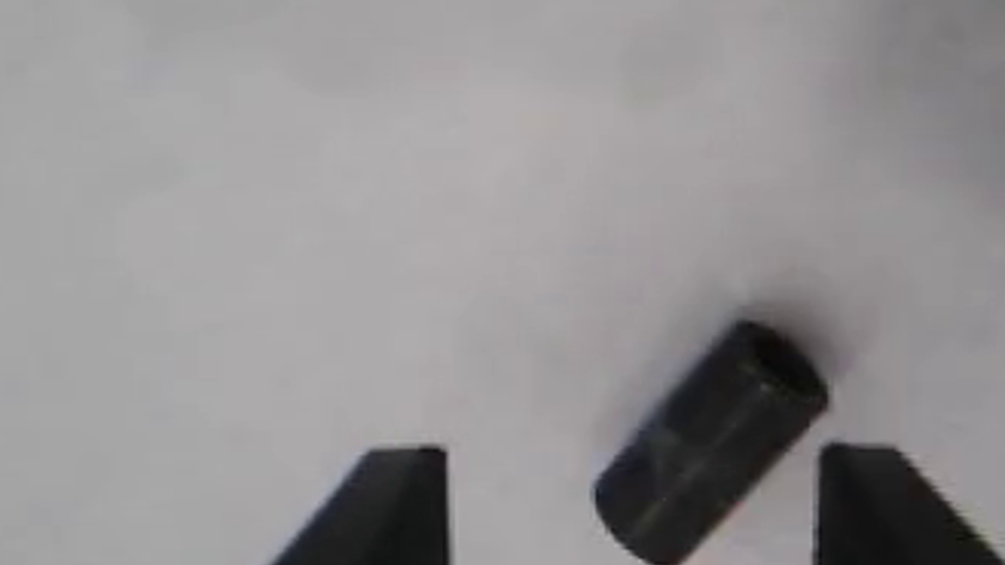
From this vantage point, how far off is the sleeve? Answer in cm. A rough figure will do. Number only.

21

Let's figure out how wide the sleeve is. Answer in cm. A rough figure will do. Number only.

2

